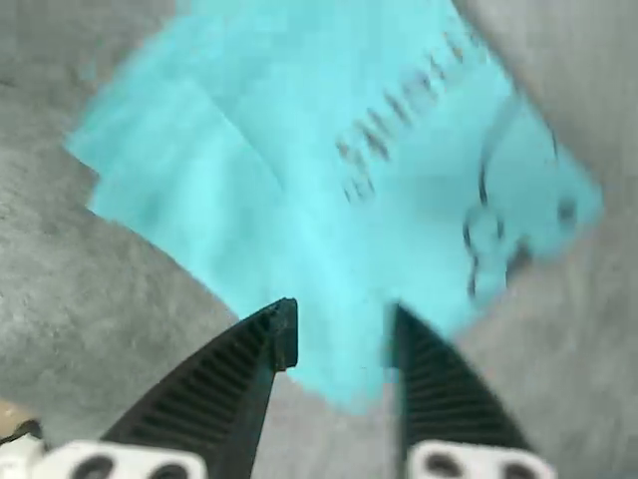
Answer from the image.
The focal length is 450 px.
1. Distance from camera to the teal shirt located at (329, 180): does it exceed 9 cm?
yes
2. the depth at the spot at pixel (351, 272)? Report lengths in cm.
approximately 21.1 cm
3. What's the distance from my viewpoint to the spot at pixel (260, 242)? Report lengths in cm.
approximately 20.6 cm
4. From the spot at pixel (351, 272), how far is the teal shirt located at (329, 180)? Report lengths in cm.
approximately 4.5 cm
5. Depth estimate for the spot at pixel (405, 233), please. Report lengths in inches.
approximately 8.1 in
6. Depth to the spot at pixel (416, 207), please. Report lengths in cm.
approximately 20.1 cm
